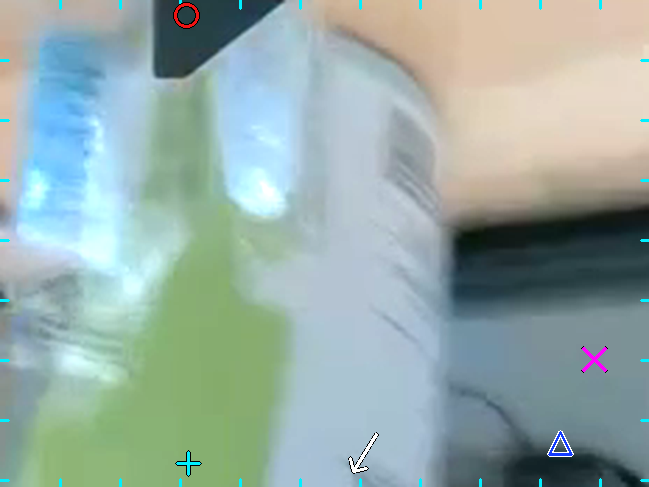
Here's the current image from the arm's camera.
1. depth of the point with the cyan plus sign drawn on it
I'd estimate 193 mm.
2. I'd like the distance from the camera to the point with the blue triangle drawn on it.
Around 2192 mm.
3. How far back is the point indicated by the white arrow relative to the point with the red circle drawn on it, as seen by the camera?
123 mm, approximately.
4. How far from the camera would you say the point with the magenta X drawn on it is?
The depth is 1924 mm.
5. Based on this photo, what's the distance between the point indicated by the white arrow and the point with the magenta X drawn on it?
They're about 1795 mm apart.
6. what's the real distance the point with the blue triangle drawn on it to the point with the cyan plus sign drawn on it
Approximately 2107 mm.
